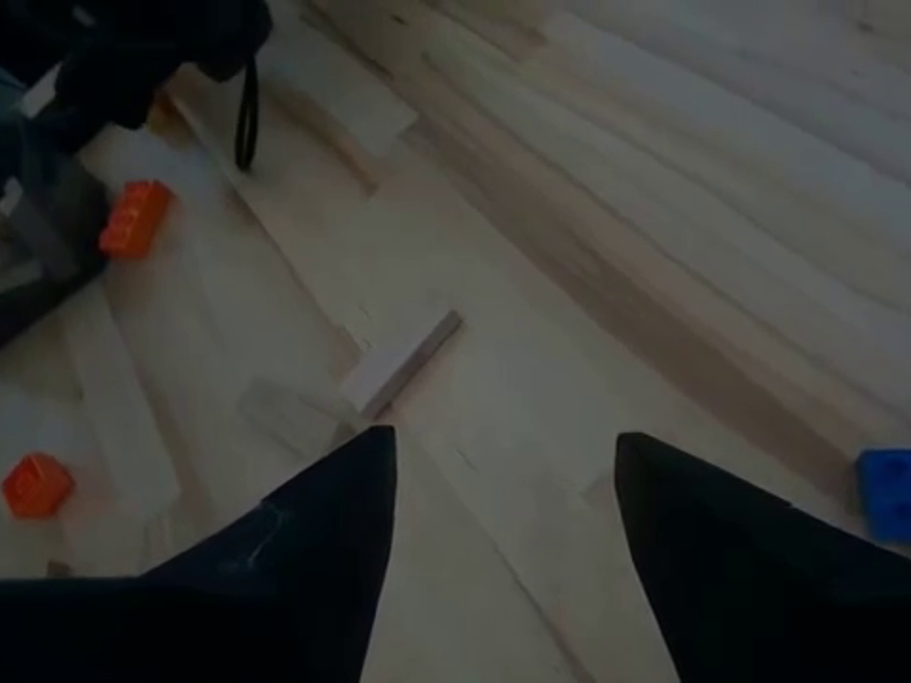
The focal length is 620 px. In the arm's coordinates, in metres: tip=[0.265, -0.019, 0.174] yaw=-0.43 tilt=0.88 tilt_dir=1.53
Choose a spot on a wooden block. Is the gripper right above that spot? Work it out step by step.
Wooden block: at (388, 367)
Where the gripper would land: (662, 552)
Gap right in the image ≈ -0.132 m
Gap up in the image ≈ 0.103 m
Image right, in the arm's axes = (cos(yaw), sin(yaw)) = (cos(-0.43), sin(-0.43)) = (0.909, -0.417)
Image up, in the arm's axes = (-sin(yaw), cos(yaw)) = (0.417, 0.909)
Move = gap right × image right + gap up × image up = -0.132 × (0.909, -0.417) + 0.103 × (0.417, 0.909) = (-0.077, 0.149) m
Goal = tip + move = (0.265, -0.019) + (-0.077, 0.149) = (0.188, 0.130) m
Distance to move = √((-0.077)² + 0.149²) = 0.168 m
Lined up (within 0.02 m)? 0.168 ≥ 0.02, so no
